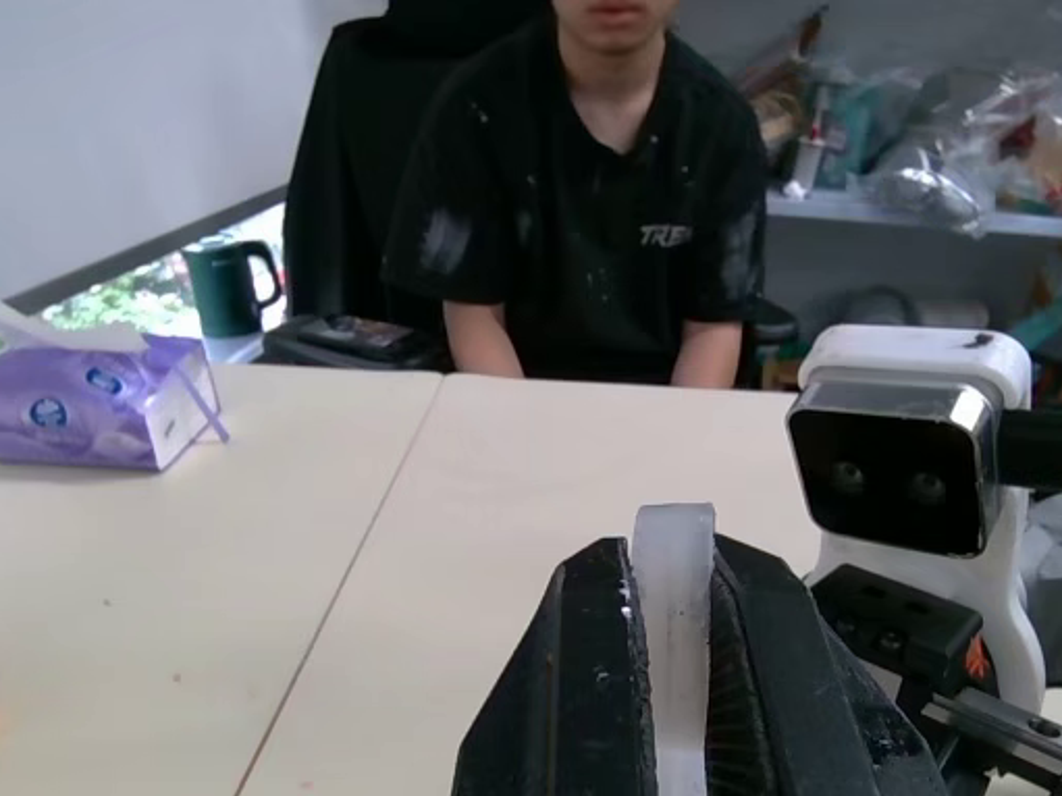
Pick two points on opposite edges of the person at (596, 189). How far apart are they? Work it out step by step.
Physical size ≈ 40.3 cm
Edge pixels: (403, 178), (766, 199)
Size in the image = √((766 - 403)² + (199 - 178)²) = 364 px
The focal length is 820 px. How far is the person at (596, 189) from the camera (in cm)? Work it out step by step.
Distance = focal length · physical size / size in the image = 820 · 40.3 / 364 = 90.8 cm
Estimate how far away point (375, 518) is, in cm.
49.7
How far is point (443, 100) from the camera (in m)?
0.88
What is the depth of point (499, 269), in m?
0.91
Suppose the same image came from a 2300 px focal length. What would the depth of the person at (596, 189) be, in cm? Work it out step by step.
Distance = focal length · physical size / size in the image = 2300 · 40.3 / 364 = 254.6 cm
